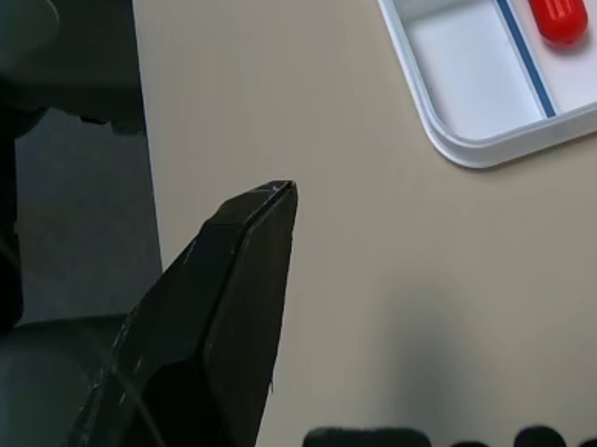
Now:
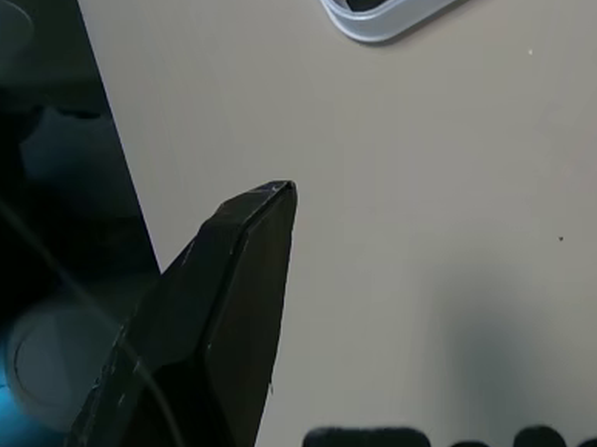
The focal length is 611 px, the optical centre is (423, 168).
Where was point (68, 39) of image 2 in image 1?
[93, 42]
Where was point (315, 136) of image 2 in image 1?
[385, 263]
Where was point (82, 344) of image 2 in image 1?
[41, 393]
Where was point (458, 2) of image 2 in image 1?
[570, 143]
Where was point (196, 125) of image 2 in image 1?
hidden
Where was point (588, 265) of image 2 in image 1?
out of view
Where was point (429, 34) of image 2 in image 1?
[532, 173]
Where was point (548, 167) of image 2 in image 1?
out of view
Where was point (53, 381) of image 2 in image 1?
out of view
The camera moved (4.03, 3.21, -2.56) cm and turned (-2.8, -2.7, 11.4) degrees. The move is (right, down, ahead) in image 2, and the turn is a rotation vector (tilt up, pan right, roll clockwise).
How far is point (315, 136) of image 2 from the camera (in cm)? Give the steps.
Same point in image 1: (385, 263)
Lens distortion: small
Corrected for the turn = (385, 263) rotated by (2.8, 2.7, -11.4) degrees = (430, 235)
Parallax in x = 430 - 315 = 115 px
Pixels from centre = 430 - 423 = 7 px
Depth = (focal length * move right - pixels from centre * move ahead) / parallax = (611 * 4.03 - 7 * (-2.56)) / 115 = (2462.33 - (-17.92)) / 115 = 2480.25 / 115 = 21.6 cm
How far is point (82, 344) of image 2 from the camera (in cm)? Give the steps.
Same point in image 1: (41, 393)
Lens distortion: small
Corrected for the turn = (41, 393) rotated by (2.8, 2.7, -11.4) degrees = (133, 419)
Parallax in y = 419 - 344 = 75 px
Pixels from centre = 419 - 168 = 251 px
Depth = (focal length * move down - pixels from centre * move ahead) / parallax = (611 * 3.21 - 251 * (-2.56)) / 75 = (1961.31 - (-642.56)) / 75 = 2603.87 / 75 = 34.7 cm
